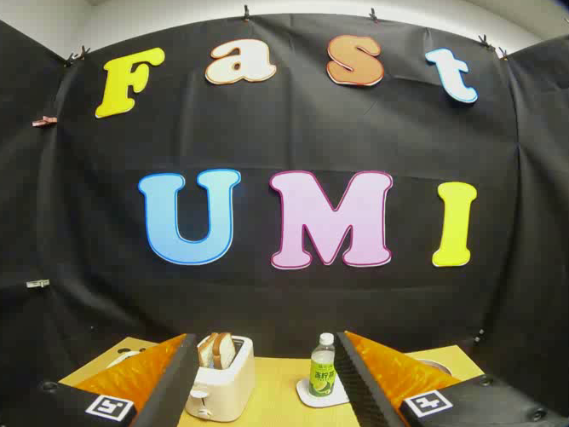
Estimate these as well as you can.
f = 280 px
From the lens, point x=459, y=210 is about seventy-seven centimetres away.
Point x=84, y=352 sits eighty-one centimetres from the camera.
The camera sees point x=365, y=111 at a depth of seventy-eight centimetres.
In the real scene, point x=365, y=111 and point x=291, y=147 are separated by twenty-seven centimetres, point to point.
